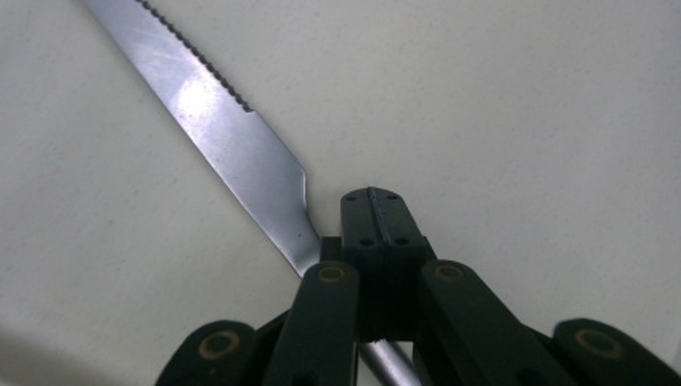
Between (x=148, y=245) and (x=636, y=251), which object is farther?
(x=636, y=251)

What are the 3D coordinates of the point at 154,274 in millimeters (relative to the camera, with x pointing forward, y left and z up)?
(112, 60, -26)

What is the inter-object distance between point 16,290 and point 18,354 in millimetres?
19

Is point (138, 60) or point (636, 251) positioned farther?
point (636, 251)

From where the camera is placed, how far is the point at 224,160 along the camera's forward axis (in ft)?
0.375

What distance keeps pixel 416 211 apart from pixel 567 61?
8.2 cm

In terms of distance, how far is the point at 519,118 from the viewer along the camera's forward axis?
0.421 ft

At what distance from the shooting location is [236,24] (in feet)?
0.378

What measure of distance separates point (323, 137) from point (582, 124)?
0.325 feet

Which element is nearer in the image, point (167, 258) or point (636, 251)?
point (167, 258)

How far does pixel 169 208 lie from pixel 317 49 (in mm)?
72

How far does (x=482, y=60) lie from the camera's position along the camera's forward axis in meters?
0.126

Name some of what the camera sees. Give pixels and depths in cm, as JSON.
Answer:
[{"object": "table knife", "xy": [217, 121], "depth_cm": 11.4}]

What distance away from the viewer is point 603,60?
13.3 cm

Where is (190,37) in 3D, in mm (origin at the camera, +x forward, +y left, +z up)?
(114, 49, 51)

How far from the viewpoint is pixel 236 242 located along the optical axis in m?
0.115

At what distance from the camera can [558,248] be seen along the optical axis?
0.427 ft

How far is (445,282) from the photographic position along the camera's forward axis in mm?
67
